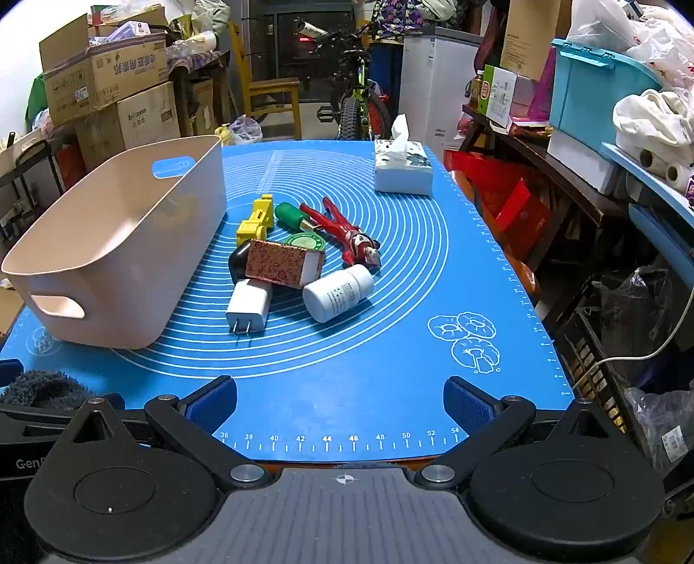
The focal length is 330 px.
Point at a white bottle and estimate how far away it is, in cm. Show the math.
Location: (333, 294)
Edges: (306, 308), (371, 275)
Size in pixels = √((371 − 306)² + (308 − 275)²) = 73 px
Real size ≈ 6.5 cm
Depth = focal length × real size ÷ size in pixels = 330 × 6.5 ÷ 73 = 29.4 cm
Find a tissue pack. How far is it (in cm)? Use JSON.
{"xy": [408, 175], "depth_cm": 45.4}
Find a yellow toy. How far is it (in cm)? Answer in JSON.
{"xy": [254, 227], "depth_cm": 33.2}
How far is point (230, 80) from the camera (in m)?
1.636
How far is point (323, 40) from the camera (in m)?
1.136
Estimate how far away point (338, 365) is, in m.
0.264
